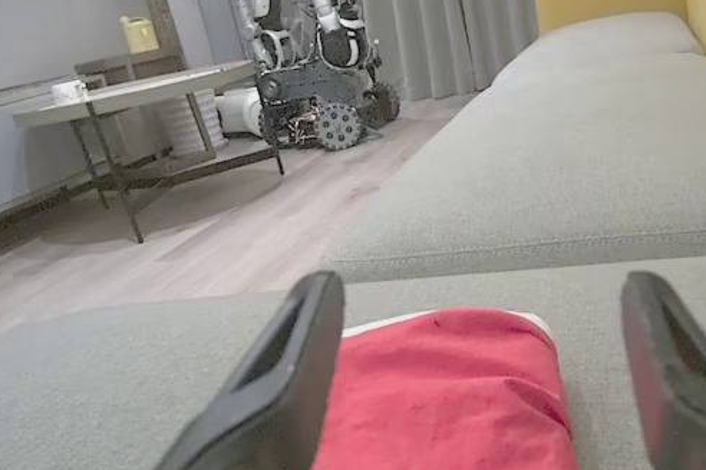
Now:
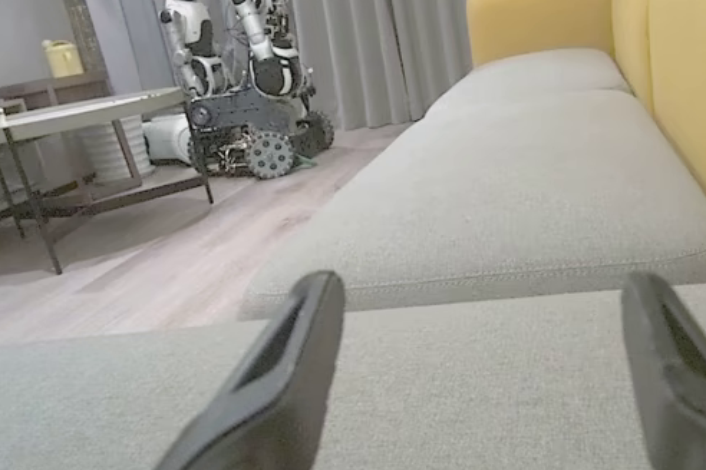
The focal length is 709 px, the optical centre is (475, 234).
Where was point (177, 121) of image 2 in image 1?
[248, 94]
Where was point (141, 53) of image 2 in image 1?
[213, 28]
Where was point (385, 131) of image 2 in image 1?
[451, 101]
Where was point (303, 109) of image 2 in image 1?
[369, 80]
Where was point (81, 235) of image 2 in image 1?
[160, 206]
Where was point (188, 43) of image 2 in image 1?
[257, 17]
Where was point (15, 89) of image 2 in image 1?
[95, 65]
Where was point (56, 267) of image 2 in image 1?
[138, 236]
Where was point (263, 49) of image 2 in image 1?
[330, 21]
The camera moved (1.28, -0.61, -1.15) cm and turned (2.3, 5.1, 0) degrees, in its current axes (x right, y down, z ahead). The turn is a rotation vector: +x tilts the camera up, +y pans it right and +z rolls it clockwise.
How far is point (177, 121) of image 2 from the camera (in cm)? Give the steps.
Match in image 1: (248, 94)
Lens distortion: small
With the camera's turn undone = (248, 94) rotated by (-2.3, -5.1, 0) degrees = (178, 119)
Disparity in y = 119 - 121 = -2 px, too small to triangulate
Estimated depth ≈ 348.8 cm
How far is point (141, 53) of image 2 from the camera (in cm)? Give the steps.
Match in image 1: (213, 28)
Lens distortion: small
With the camera's turn undone = (213, 28) rotated by (-2.3, -5.1, 0) degrees = (142, 51)
Disparity in y = 51 - 53 = -2 px, too small to triangulate
Estimated depth ≈ 403.9 cm
